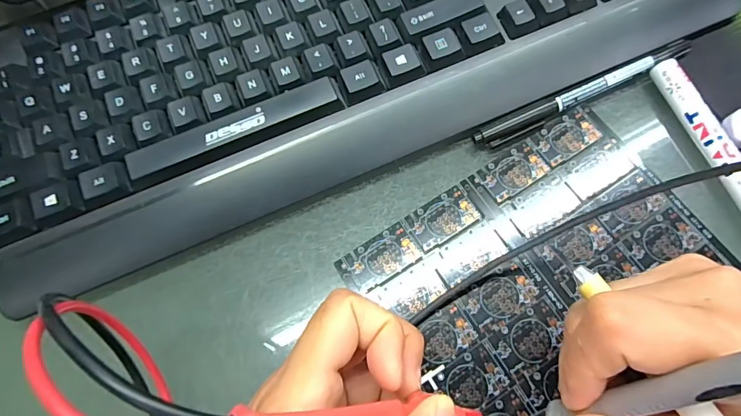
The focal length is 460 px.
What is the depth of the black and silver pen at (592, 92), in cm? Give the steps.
Edges: (474, 143), (689, 48)
Physical size across the view ≈ 13.5 cm
Size in the image = sqrt((689 - 474)^2 + (143 - 48)^2) = 235 px
Distance from the camera = focal length * physical size / size in the image = 460 * 13.5 / 235 = 26.4 cm
